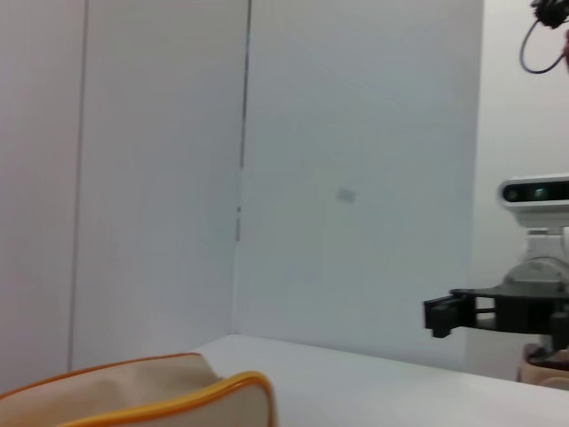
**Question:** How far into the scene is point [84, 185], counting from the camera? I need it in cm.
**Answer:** 64.1 cm.

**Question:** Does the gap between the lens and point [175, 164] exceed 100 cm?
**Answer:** No.

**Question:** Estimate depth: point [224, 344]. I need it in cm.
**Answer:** 90.4 cm.

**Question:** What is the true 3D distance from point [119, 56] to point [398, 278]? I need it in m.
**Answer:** 0.529 m.

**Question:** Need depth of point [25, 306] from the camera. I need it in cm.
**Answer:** 56.1 cm.

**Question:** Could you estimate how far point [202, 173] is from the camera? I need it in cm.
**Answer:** 84.4 cm.

